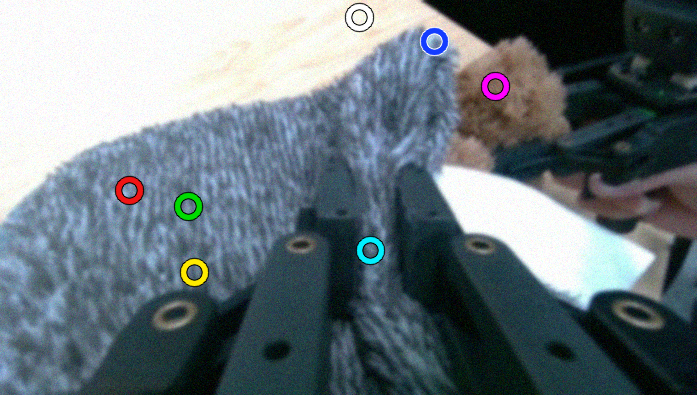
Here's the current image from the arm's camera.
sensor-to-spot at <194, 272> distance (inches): 4.7
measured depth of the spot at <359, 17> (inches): 14.8
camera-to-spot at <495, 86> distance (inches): 6.5
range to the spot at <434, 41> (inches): 5.2
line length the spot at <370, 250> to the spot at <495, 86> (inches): 4.6
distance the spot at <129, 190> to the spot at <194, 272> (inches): 1.8
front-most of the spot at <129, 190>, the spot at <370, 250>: spot at <370, 250>
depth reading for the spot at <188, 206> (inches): 5.3
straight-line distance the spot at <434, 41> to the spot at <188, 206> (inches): 4.4
